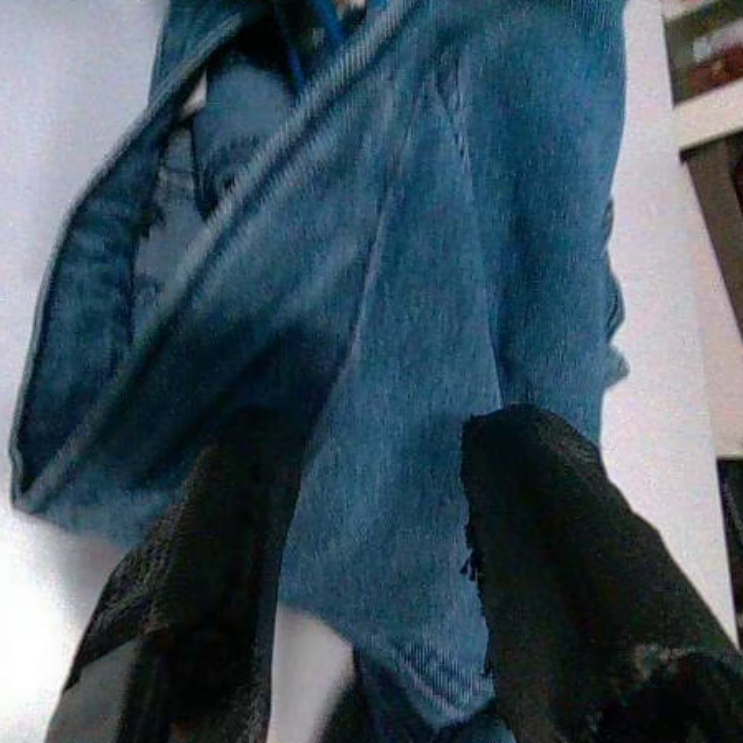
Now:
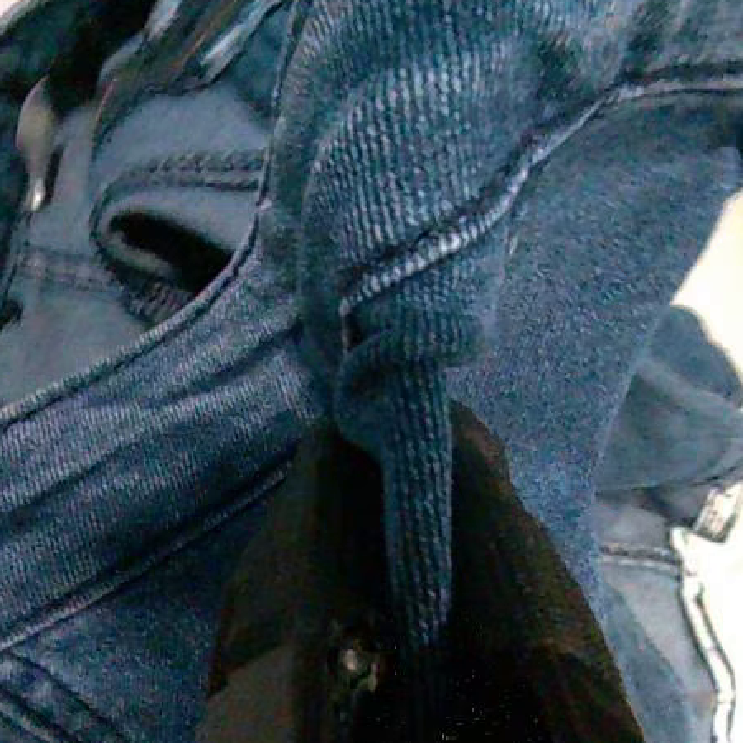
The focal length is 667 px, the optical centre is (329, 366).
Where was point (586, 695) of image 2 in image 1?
on the gripper
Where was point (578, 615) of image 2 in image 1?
on the gripper
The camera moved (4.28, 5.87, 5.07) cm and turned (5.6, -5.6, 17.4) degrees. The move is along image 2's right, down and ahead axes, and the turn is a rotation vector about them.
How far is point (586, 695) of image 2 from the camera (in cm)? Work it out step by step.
Same point in image 1: it moves with the camera, so can't triangulate
Depth by eye ≈ 5.5 cm
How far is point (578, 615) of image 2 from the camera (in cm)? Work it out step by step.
Same point in image 1: it moves with the camera, so can't triangulate
Depth by eye ≈ 6.1 cm
